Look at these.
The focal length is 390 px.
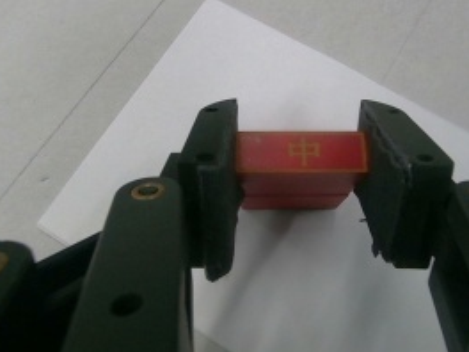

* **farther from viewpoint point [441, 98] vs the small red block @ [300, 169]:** point [441, 98]
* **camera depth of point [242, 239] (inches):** 5.0
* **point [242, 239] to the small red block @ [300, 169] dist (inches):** 1.5
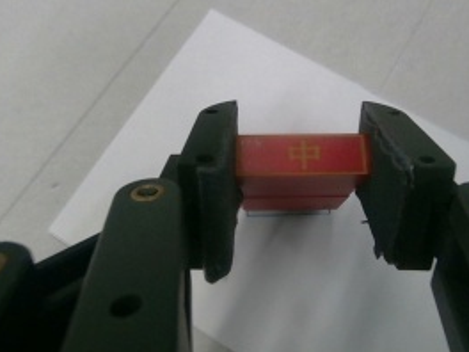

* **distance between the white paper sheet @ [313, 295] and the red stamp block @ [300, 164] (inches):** 2.0
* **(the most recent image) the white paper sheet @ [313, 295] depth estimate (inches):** 5.0
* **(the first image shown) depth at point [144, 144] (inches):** 5.5
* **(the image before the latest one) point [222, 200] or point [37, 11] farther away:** point [37, 11]
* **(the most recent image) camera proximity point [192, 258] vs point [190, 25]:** point [192, 258]
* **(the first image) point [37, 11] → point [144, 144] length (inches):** 2.9
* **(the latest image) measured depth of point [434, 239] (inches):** 3.2
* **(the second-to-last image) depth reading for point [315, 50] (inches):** 5.7
